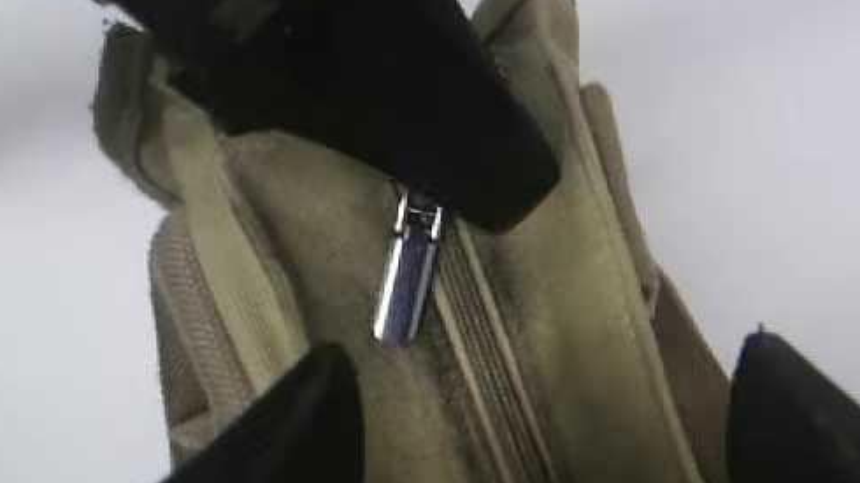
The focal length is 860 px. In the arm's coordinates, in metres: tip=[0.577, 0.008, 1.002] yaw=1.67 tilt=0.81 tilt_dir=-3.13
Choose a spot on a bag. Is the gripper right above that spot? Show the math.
Bag: at (592, 359)
Spot straight below the gripper: (518, 460)
Offset right in the image ≈ 0.014 m
Offset up in the image ≈ 0.018 m
Image right, in the arm's axes = (cos(yaw), sin(yaw)) = (cos(1.67), sin(1.67)) = (-0.099, 0.995)
Image up, in the arm's axes = (-sin(yaw), cos(yaw)) = (-0.995, -0.099)
Move = offset right * image right + offset up * image up = 0.014 * (-0.099, 0.995) + 0.018 * (-0.995, -0.099) = (-0.019, 0.012) m
New position = tip + move = (0.577, 0.008) + (-0.019, 0.012) = (0.558, 0.020) m
Distance to move = sqrt((-0.019)^2 + 0.012^2) = 0.022 m
Lined up (within 0.02 m)? 0.022 >= 0.02, so no
